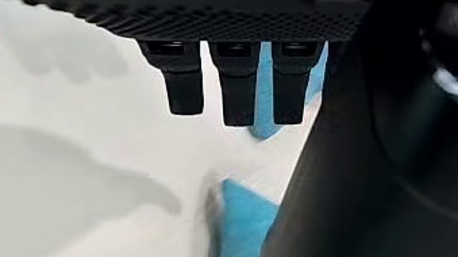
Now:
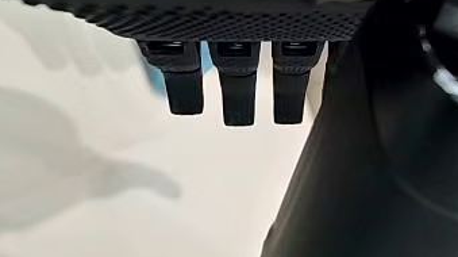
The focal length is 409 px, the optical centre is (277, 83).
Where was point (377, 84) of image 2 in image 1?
on the gripper
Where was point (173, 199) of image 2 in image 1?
hidden
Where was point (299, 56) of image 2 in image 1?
on the gripper
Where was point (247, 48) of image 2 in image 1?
on the gripper
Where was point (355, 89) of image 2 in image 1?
on the gripper
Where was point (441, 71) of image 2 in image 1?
on the gripper
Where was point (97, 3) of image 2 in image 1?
on the gripper
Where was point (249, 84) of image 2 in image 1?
on the gripper
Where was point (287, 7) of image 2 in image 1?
on the gripper
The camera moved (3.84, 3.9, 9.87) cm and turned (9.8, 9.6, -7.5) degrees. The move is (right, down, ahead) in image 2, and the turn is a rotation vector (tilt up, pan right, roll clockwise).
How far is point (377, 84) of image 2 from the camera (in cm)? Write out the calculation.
In image 1: it moves with the camera, so can't triangulate
Depth ≈ 6.2 cm
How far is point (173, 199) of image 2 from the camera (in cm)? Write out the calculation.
In image 1: hidden, so can't triangulate
Depth ≈ 24.7 cm
